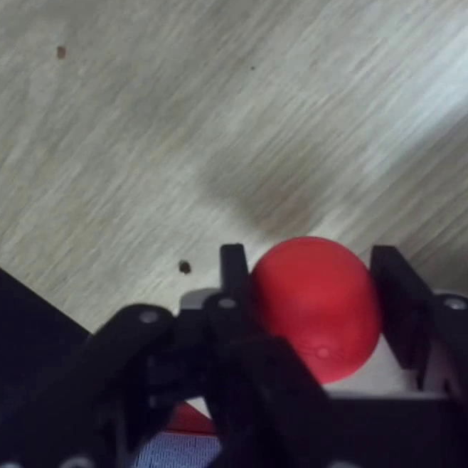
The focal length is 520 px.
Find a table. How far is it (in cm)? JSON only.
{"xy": [104, 136], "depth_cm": 18.4}
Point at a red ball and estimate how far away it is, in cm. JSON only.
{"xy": [318, 306], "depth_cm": 14.0}
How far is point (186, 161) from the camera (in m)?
0.186
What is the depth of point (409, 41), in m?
0.170
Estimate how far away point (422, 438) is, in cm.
8.6
